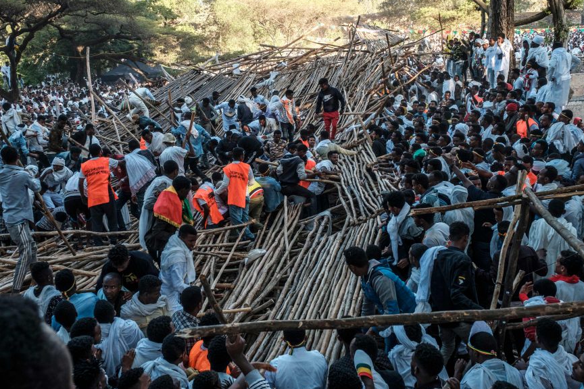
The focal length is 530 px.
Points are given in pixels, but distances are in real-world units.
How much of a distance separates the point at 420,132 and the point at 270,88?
713cm

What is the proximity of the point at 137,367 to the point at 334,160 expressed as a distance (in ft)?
21.7

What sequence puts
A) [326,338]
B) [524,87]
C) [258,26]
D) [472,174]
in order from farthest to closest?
[258,26], [524,87], [472,174], [326,338]

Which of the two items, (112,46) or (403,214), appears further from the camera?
(112,46)

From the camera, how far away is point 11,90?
69.2ft

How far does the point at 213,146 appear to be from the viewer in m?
11.5

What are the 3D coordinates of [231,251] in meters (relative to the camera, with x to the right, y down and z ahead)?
(-0.80, 0.76, 6.96)

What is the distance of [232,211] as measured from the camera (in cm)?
760

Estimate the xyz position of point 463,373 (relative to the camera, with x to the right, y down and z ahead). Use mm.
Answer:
(1230, 1289, 3803)

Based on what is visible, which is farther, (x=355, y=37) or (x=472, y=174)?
(x=355, y=37)

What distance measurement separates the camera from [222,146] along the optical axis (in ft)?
33.9

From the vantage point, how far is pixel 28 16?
78.8ft

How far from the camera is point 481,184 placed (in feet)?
21.8

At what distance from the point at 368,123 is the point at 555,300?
8198mm

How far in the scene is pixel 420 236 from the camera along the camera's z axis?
17.2 feet

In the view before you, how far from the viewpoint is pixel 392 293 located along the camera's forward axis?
4.21 metres

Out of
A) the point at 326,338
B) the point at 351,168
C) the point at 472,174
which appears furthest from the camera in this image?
the point at 351,168

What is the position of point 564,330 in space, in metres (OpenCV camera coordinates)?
(2.12, 1.06, 4.14)

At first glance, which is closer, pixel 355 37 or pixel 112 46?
pixel 355 37

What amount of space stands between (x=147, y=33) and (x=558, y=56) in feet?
73.1

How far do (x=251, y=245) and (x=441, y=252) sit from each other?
3.65 metres

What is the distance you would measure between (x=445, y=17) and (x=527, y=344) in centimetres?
3376

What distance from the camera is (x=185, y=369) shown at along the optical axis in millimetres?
3646
